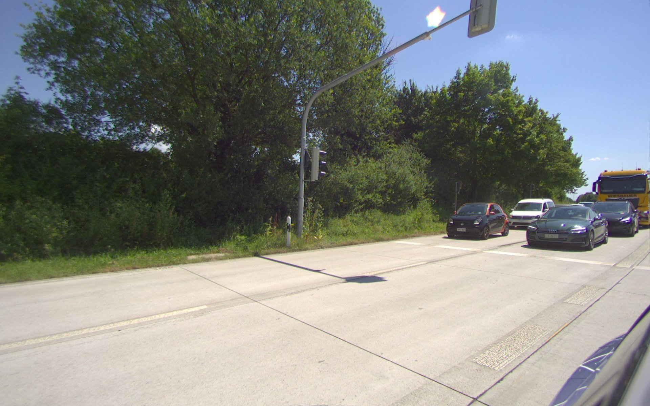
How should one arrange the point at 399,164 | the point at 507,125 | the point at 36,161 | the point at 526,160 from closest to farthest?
the point at 36,161 < the point at 399,164 < the point at 507,125 < the point at 526,160

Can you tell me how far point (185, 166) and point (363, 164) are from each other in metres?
11.0

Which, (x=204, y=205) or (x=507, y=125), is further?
(x=507, y=125)

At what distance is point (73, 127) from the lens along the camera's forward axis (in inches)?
479

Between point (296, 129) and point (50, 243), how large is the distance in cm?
984

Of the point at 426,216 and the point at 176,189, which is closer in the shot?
the point at 176,189

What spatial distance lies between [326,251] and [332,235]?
252 cm

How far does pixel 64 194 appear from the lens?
421 inches

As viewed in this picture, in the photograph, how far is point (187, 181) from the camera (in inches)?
507

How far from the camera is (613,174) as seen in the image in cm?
2123

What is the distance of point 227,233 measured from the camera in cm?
1240

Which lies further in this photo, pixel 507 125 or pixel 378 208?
pixel 507 125

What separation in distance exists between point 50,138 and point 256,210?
288 inches

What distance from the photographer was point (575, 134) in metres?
40.8

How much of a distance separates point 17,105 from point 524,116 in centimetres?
2919

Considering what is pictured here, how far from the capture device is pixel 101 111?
38.9 feet

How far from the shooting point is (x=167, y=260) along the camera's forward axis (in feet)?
27.9

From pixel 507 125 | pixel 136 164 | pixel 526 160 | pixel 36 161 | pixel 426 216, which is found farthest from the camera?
pixel 526 160

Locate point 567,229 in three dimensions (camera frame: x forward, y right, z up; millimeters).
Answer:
(10842, 7957, -945)

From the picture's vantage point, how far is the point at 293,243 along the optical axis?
11.2 m

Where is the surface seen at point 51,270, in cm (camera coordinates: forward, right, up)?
(707, -566, -145)

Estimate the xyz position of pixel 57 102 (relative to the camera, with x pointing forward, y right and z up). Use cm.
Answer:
(1200, -938, 331)

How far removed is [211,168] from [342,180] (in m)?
6.24
